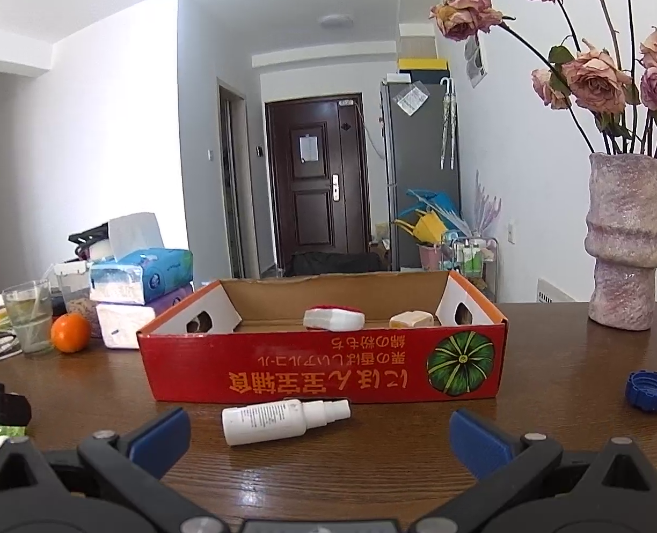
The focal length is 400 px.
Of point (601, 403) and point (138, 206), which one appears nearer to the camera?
point (601, 403)

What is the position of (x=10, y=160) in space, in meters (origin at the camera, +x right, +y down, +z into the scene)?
(-2.949, -1.116, 2.780)

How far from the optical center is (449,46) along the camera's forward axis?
270.4cm

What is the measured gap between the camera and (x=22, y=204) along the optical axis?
9.316 feet

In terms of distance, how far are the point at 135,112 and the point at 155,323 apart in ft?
9.270

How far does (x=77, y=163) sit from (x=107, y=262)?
2.935 m

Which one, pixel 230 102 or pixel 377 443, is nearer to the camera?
pixel 377 443

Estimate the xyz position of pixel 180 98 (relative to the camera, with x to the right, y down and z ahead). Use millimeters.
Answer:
(-1061, -1260, 2609)

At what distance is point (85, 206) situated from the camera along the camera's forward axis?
2.753 m

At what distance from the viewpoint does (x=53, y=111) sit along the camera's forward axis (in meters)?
2.645

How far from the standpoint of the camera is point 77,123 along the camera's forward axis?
263.6 centimetres

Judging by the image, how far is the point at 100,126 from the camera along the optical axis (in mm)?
2621

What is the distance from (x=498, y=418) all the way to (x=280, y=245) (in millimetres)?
4707

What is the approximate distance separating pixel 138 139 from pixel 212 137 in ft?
2.444

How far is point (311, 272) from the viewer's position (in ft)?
6.046

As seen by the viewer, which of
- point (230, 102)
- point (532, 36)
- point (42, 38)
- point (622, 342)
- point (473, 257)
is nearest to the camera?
point (622, 342)

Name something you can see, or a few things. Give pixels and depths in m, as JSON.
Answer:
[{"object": "white spray bottle", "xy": [280, 421], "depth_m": 0.270}, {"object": "red cardboard box", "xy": [320, 370], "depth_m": 0.319}]

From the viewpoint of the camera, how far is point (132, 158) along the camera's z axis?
264.3 cm
